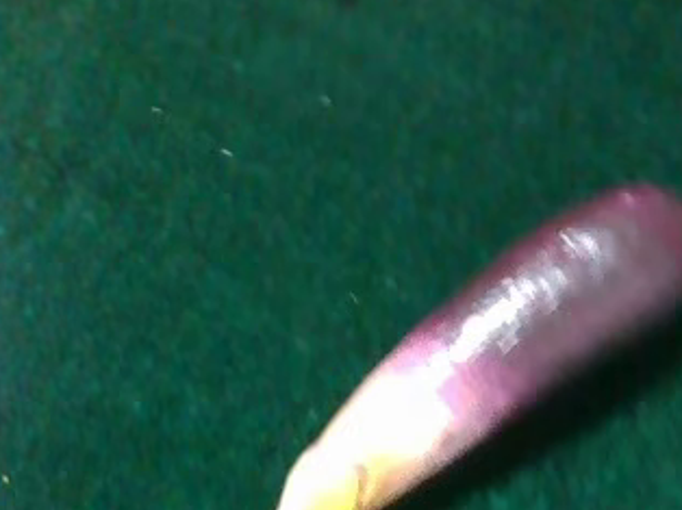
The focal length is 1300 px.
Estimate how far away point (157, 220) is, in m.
0.43
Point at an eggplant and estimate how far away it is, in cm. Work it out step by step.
Position in the image: (602, 274)
Edge pixels: (422, 319), (498, 430)
Size in the image = sqrt((498 - 422)^2 + (430 - 319)^2) = 135 px
Actual size ≈ 4.0 cm
Distance from the camera = focal length * actual size / size in the image = 1300 * 4.0 / 135 = 38.5 cm
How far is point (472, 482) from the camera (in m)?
0.41
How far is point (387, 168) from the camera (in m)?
0.43
